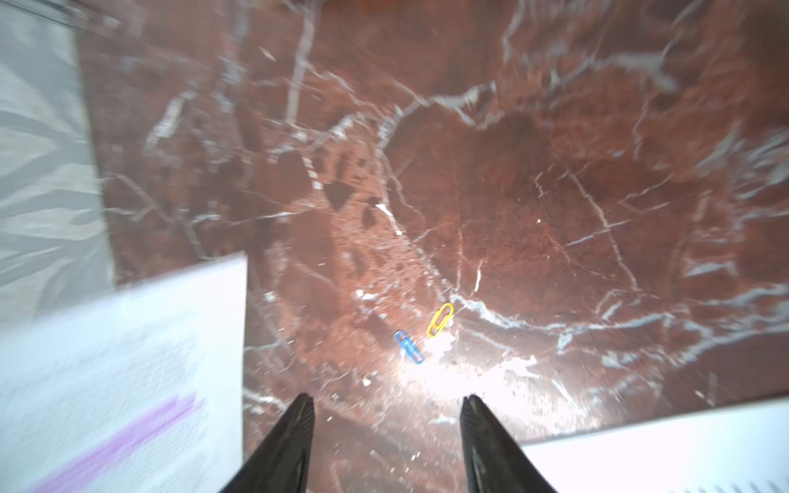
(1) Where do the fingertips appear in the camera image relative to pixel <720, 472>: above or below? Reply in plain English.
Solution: The fingertips appear above pixel <720, 472> in the camera image.
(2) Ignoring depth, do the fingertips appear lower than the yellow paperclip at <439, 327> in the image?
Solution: Yes.
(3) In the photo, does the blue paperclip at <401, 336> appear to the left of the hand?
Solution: no
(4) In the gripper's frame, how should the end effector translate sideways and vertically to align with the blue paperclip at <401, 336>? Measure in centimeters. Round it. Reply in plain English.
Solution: The gripper should go 1 cm right and 6 cm down.
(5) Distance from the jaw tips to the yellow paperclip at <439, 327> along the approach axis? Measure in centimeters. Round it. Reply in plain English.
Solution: Close to 9 cm.
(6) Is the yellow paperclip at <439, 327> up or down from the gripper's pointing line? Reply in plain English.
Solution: It's down.
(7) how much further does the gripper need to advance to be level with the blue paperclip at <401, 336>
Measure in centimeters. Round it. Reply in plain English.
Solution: Around 10 cm to go.
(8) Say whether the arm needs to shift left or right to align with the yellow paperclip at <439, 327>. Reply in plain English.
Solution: Right, judging by the image.
